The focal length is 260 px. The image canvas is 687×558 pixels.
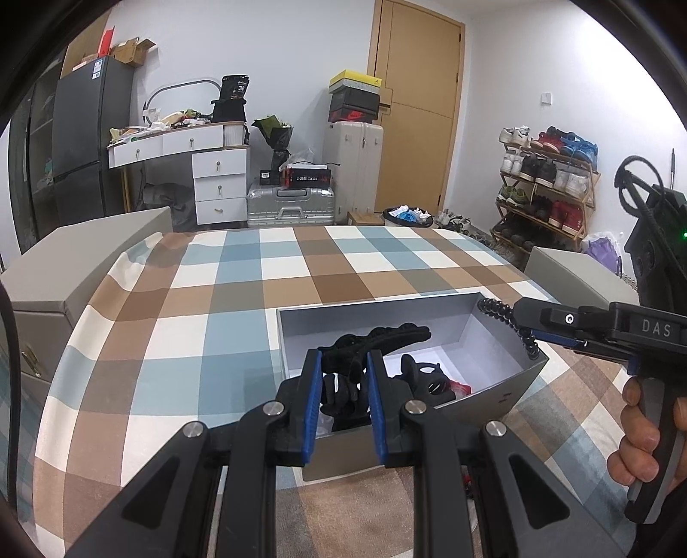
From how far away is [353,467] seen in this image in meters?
0.135

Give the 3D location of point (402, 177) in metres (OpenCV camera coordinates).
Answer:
(0.502, -1.006, 2.099)

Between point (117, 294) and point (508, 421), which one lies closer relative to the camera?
point (508, 421)

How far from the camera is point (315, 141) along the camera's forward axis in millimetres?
1763

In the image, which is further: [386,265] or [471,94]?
[471,94]

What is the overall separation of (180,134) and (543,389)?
5.841ft

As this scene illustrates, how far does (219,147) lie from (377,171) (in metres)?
0.981

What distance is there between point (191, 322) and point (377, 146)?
1.575 m

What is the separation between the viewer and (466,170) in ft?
6.579

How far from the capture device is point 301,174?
1.285 m

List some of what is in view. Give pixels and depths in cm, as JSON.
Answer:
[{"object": "black clip", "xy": [423, 374], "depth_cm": 17.8}, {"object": "grey box", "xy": [493, 391], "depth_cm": 13.5}]

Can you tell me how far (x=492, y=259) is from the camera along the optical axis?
48.2 centimetres

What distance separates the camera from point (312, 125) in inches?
66.70

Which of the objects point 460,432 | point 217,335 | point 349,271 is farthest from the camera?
point 349,271

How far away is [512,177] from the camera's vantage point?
4.217 feet

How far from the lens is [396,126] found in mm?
1839

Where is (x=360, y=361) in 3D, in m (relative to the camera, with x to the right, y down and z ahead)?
(0.008, 0.033, 0.125)

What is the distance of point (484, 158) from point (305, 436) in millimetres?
2375
